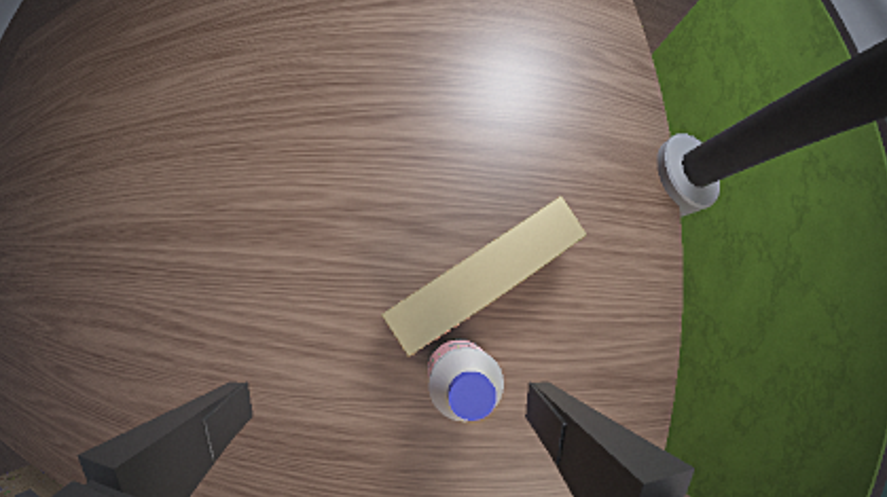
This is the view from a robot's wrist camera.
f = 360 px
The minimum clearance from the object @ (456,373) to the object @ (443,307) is 1.0 centimeters.
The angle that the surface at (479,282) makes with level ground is 0°.
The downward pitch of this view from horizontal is 81°.
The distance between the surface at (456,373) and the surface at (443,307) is 6.3 centimeters.
